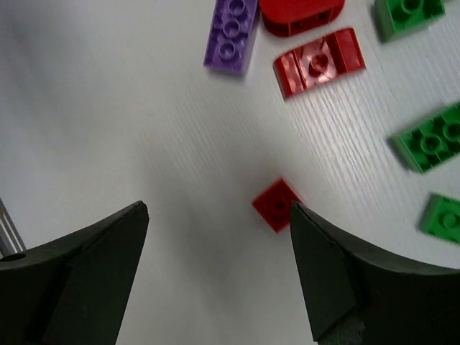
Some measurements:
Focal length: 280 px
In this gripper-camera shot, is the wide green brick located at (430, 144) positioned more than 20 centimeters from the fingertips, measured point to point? No
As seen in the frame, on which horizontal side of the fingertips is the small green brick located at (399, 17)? right
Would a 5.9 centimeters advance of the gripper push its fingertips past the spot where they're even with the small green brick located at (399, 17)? No
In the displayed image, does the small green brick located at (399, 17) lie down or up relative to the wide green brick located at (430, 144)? up
